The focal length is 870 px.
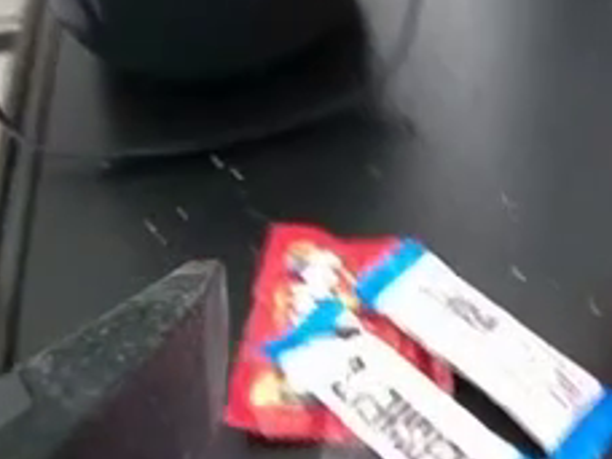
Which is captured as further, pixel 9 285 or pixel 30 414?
pixel 9 285

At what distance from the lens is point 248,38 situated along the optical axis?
0.361 m

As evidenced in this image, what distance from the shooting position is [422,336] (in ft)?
0.950

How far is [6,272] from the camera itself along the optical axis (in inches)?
13.81

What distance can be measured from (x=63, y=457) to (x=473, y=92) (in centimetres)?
33.4

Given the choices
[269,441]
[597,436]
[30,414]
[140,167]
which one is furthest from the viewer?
[140,167]

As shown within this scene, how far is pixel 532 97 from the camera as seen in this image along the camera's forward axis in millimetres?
368

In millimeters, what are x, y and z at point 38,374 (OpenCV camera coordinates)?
(-22, 12, 75)

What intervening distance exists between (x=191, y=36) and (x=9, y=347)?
5.43 inches

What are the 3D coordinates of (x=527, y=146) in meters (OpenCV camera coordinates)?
(0.092, -0.035, 0.353)

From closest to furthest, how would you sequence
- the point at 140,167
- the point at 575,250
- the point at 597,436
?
the point at 597,436, the point at 575,250, the point at 140,167

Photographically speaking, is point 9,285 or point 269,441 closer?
point 269,441

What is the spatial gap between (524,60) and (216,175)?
0.147 m

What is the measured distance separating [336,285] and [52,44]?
0.217 meters

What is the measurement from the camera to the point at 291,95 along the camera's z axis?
39.0 cm

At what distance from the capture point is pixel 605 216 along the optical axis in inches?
12.82

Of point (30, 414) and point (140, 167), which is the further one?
point (140, 167)

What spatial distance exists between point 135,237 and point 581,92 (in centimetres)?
19.7

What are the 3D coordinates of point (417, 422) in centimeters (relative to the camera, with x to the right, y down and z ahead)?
(3.4, 5.8, 26.7)

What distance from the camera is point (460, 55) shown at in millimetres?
392

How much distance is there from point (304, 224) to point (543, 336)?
102mm

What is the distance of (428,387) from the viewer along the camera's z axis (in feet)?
0.893

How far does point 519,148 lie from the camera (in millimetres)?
352
